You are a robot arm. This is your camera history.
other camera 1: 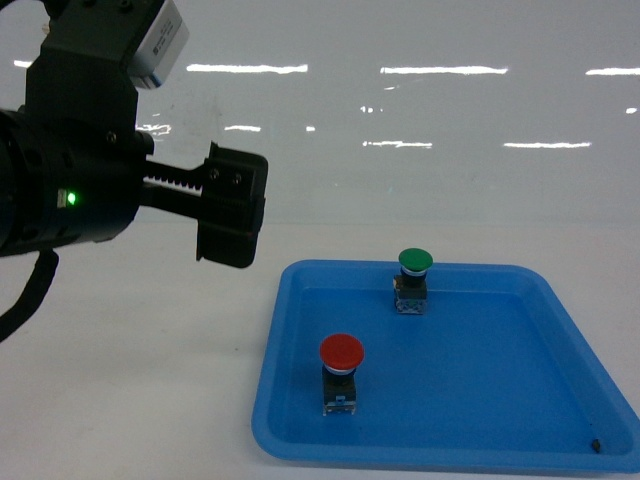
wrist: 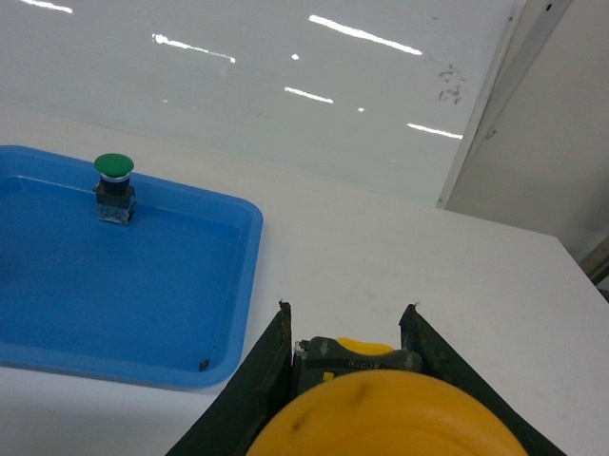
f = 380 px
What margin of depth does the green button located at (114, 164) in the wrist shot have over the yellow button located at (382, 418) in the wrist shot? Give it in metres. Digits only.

0.339

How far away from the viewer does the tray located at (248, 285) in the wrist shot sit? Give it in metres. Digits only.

0.396

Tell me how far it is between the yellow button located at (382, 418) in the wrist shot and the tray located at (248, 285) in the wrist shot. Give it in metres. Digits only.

0.342

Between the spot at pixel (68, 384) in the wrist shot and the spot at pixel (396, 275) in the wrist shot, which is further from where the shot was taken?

spot at pixel (396, 275) in the wrist shot

